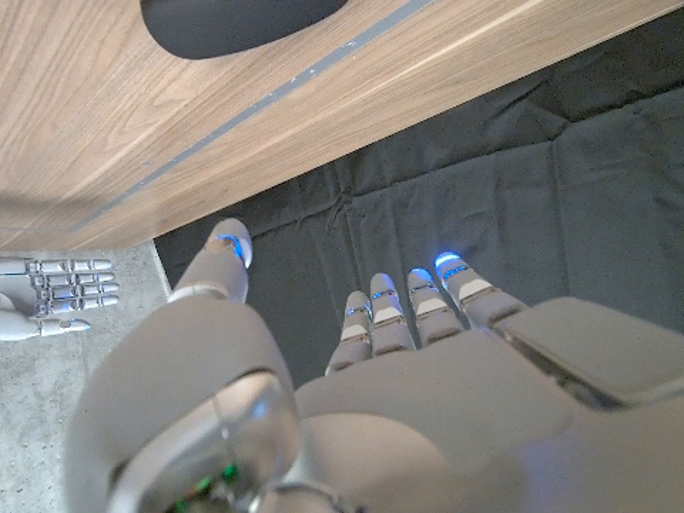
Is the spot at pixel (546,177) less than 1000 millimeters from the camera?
yes
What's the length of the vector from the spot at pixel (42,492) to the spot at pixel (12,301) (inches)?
22.8 inches
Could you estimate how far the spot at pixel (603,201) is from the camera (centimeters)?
58.5 centimeters
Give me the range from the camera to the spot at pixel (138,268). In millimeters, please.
971 millimeters
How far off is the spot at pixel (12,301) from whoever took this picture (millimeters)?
411 millimeters
